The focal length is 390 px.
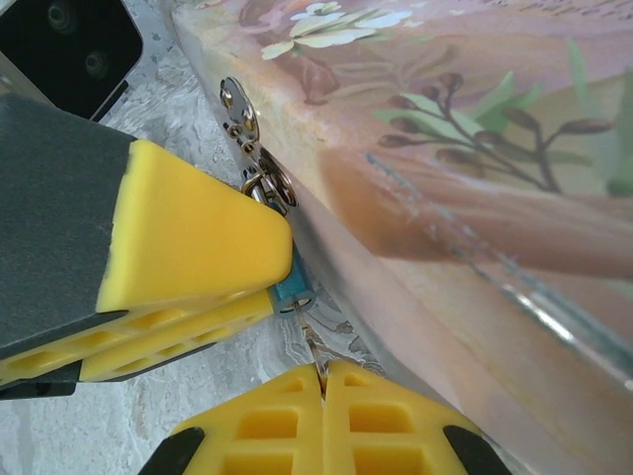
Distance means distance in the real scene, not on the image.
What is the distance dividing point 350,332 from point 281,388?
0.365 ft

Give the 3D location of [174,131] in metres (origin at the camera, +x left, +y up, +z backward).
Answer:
(0.152, 0.114, -0.409)

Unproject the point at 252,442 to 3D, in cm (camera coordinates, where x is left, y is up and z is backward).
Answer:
(1.0, -3.2, -6.0)

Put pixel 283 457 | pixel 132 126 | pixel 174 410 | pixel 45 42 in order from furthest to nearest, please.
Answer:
pixel 132 126, pixel 174 410, pixel 45 42, pixel 283 457

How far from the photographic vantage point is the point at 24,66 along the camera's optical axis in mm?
112

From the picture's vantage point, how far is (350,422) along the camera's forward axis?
2.77 inches

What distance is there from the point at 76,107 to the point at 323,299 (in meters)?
0.136

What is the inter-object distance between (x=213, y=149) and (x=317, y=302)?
204 millimetres

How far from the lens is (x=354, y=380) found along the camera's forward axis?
0.268 ft

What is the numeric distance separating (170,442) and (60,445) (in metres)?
0.249

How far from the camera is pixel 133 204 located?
0.228 feet

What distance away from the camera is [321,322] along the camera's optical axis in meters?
0.197

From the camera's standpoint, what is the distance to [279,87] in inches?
2.95

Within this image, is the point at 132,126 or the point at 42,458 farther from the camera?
the point at 132,126

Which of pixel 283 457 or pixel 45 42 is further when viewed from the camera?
pixel 45 42

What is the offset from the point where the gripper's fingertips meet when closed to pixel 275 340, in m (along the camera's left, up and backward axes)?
(0.024, -0.019, -0.112)

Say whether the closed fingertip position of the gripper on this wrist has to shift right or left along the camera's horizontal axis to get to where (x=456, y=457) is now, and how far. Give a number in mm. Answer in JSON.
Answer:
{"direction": "right", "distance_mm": 19}

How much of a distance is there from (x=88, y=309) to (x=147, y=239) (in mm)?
15

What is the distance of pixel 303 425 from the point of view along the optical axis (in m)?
0.065

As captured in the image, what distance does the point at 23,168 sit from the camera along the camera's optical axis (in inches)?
2.75

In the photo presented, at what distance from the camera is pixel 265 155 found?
94 mm

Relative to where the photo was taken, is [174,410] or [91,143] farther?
[174,410]

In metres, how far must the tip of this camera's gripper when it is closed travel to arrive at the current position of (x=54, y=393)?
0.090

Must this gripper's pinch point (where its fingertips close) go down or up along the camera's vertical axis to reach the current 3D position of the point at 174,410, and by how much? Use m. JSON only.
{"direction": "down", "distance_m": 0.060}

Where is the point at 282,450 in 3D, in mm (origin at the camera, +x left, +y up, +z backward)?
(5, -33, -59)

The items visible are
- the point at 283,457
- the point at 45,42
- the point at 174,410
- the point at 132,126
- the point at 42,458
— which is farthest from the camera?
the point at 132,126

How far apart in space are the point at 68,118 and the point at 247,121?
0.037 meters
